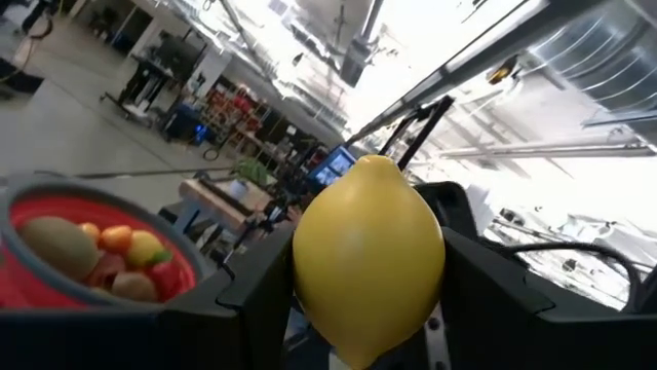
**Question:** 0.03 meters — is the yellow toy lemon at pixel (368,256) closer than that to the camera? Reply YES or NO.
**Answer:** NO

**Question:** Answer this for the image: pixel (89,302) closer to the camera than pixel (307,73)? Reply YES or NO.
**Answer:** YES

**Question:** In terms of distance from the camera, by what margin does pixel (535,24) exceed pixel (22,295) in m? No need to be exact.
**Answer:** About 1.3 meters further away.

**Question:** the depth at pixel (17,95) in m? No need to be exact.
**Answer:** I'd say 3.5 meters.

